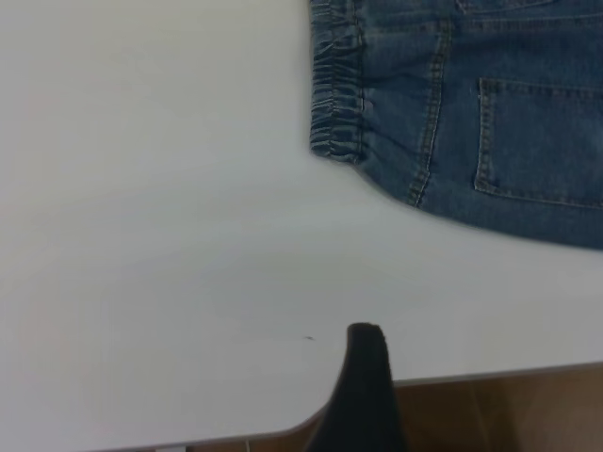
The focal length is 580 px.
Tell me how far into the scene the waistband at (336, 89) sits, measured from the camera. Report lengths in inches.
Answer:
18.8 in
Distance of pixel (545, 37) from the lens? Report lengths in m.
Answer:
0.494 m
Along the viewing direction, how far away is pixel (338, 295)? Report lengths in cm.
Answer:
42.0 cm
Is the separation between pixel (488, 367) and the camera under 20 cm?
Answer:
no
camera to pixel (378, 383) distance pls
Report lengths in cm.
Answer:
10.0 cm
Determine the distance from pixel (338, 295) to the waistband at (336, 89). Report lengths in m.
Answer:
0.174 m
